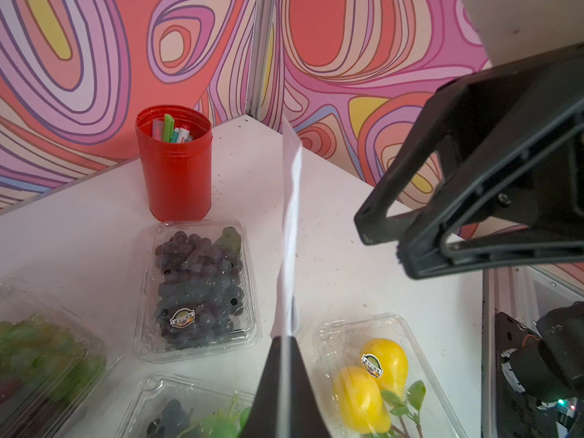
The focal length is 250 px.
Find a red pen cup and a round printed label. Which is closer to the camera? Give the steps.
Red pen cup: pixel (175, 163), depth ≈ 36.3 cm
Round printed label: pixel (371, 364), depth ≈ 28.4 cm
Comparison: 28.4 < 36.3
Closer to the camera: round printed label
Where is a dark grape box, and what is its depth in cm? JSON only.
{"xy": [197, 311], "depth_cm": 27.7}
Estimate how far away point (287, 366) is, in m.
0.08
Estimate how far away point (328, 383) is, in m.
0.32
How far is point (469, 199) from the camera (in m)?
0.09
